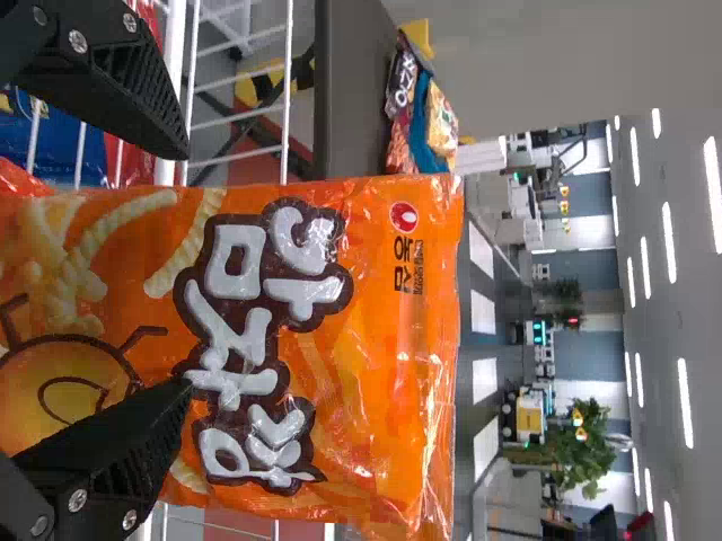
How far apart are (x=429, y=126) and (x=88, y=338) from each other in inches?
46.17

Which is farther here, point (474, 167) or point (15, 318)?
point (474, 167)

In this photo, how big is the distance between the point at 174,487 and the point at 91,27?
171 mm

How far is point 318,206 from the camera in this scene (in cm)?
19.1

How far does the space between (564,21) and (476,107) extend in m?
0.476

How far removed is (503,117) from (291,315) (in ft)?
6.203

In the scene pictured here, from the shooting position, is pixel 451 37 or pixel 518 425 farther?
pixel 518 425

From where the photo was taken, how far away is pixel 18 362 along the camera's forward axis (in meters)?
0.172

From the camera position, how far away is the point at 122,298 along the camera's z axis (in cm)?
17.6

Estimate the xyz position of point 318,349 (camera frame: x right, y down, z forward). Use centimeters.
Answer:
(-1.8, 3.2, 17.3)

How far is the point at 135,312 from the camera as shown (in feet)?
0.576

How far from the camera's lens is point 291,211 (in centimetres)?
18.8

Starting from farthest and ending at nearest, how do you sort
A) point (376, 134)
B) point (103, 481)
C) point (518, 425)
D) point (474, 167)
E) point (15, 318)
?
point (518, 425) → point (474, 167) → point (376, 134) → point (15, 318) → point (103, 481)

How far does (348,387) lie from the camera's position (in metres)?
0.172

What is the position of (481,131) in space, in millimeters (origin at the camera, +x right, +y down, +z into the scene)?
(506, -602, 1949)

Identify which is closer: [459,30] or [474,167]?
[459,30]

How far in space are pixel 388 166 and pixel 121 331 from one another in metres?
0.984

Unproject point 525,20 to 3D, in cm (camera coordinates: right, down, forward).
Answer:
(49.1, -76.6, 136.1)

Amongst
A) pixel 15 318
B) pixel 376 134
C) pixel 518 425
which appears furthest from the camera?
pixel 518 425

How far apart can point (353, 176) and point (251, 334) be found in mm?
849

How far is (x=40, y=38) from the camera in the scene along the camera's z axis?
0.103 m

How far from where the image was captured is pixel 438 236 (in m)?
0.203

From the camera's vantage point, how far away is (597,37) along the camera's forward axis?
1.402 meters
